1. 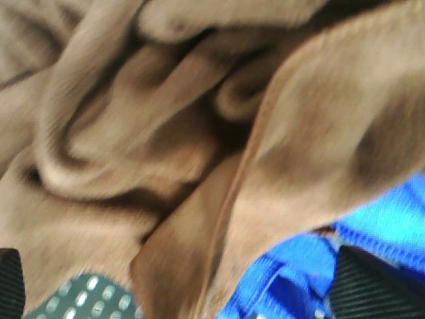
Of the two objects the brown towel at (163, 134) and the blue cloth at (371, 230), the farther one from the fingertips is the blue cloth.
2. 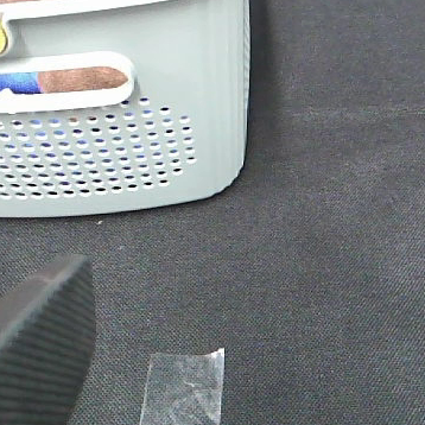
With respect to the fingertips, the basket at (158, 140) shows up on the left side of the frame.
